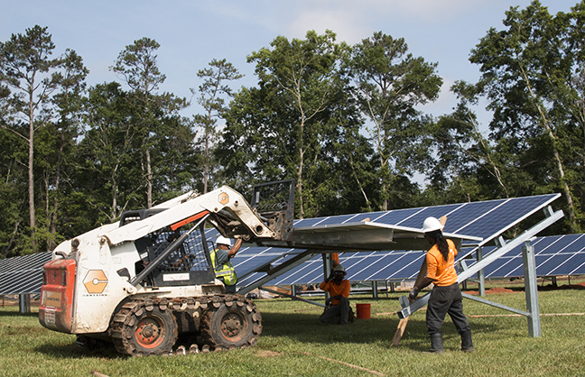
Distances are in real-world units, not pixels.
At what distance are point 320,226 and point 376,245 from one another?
9.29 feet

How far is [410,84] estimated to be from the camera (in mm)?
47438

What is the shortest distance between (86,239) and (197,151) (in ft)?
148

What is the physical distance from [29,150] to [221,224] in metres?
45.4

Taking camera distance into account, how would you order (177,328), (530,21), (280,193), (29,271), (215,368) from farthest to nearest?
(530,21), (29,271), (280,193), (177,328), (215,368)

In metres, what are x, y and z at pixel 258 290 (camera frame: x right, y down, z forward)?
(-1.61, 4.87, 26.83)

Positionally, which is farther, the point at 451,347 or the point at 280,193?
the point at 280,193

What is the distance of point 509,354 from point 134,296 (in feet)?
18.8

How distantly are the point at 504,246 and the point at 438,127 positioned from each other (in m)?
37.6

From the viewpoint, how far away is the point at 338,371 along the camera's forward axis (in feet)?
24.2

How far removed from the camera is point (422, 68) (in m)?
47.8

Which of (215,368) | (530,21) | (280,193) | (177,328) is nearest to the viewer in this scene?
(215,368)

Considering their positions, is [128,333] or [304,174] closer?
[128,333]

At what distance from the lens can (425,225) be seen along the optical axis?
8.80 meters

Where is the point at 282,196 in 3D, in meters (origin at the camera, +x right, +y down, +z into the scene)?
(-0.20, 0.15, 10.87)

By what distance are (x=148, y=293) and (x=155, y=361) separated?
50.6 inches

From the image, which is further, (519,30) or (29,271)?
(519,30)

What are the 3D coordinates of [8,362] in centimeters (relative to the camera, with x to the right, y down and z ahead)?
(-432, 265, 859)

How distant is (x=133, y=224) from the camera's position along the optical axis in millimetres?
8930

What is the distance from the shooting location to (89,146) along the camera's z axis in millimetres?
50750

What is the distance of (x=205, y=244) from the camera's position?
10.0 meters

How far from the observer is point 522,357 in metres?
7.92

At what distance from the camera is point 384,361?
317 inches
